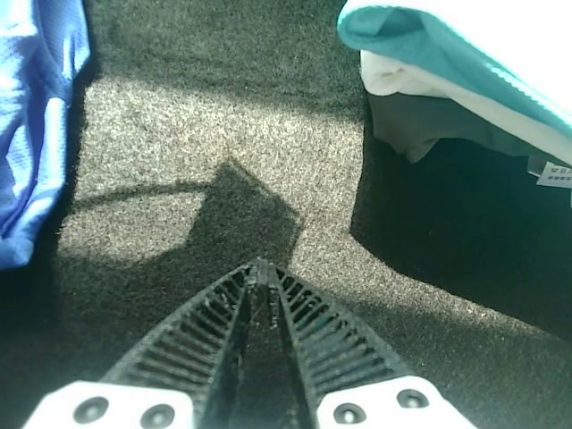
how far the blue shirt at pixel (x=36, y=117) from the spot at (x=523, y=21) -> 6 inches
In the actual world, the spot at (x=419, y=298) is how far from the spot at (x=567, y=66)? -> 4 inches
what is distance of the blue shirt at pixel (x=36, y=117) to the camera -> 6 inches
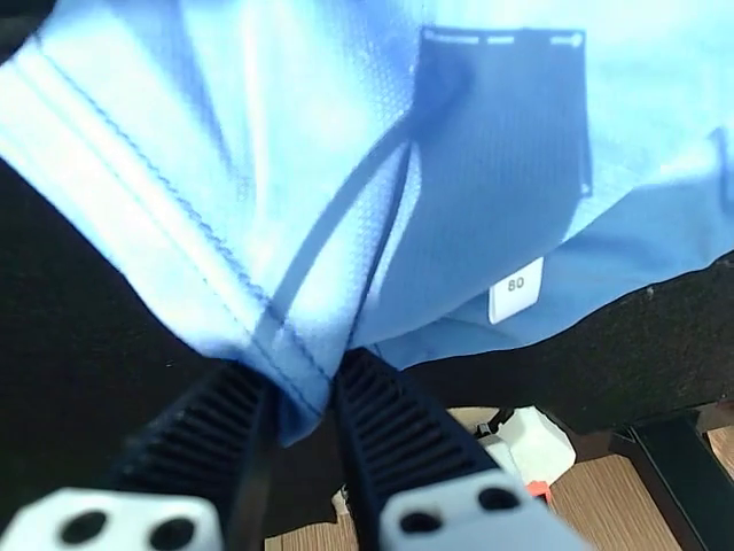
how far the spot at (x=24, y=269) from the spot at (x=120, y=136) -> 3 inches
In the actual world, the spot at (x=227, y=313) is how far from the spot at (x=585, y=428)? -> 11 inches
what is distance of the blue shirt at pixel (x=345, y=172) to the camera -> 5 inches
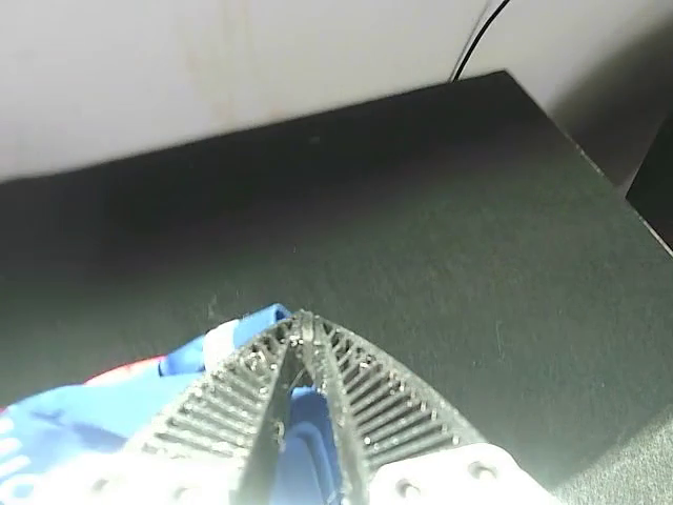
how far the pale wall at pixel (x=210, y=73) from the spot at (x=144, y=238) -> 5 inches
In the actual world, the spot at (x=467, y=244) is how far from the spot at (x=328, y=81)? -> 6 inches
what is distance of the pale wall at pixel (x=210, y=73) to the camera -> 12 inches
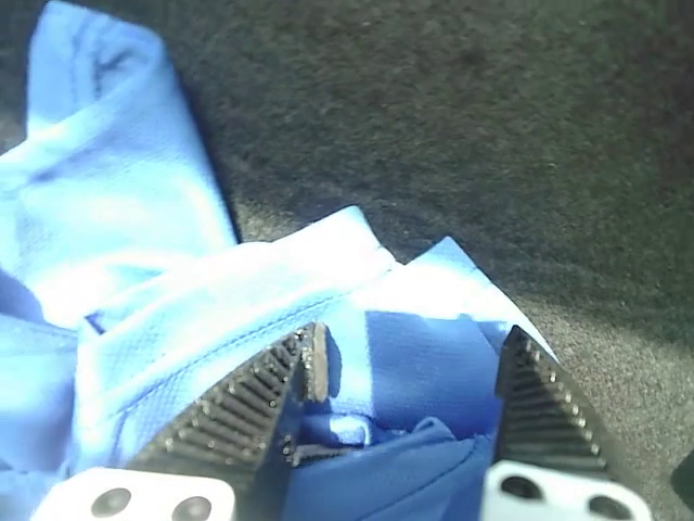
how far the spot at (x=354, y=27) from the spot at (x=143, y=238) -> 3 inches
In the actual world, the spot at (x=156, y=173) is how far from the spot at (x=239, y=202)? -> 1 inch
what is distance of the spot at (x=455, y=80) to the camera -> 5 inches
